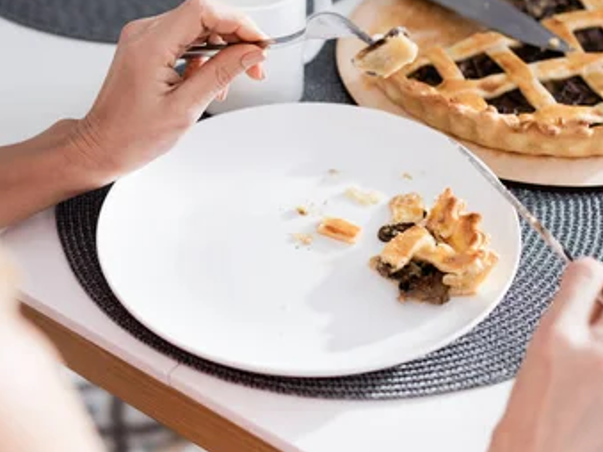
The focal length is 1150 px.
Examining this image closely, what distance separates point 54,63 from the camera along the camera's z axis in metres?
1.30

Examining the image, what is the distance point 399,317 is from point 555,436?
0.66 ft

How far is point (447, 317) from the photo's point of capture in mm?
942

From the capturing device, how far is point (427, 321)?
37.0 inches

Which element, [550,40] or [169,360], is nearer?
[169,360]

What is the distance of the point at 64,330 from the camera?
3.31ft

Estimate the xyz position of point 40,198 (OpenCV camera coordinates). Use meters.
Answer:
(-0.24, -0.03, 1.06)

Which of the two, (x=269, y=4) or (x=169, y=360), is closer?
(x=169, y=360)

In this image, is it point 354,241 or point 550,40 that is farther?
point 550,40

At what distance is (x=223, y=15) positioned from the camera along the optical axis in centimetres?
104

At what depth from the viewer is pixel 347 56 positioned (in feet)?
4.12

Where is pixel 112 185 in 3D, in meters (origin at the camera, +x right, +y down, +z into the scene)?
(-0.18, -0.04, 1.07)

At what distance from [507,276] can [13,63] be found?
2.13 ft

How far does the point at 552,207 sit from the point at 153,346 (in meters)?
0.40

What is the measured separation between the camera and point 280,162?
1.11m

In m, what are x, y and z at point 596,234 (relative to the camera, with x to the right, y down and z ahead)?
(0.27, 0.01, 1.05)

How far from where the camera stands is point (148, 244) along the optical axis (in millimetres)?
1026

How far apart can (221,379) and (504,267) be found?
0.83ft

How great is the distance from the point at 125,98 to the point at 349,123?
8.8 inches

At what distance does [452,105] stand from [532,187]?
0.11m

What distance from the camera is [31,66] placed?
1.30 metres
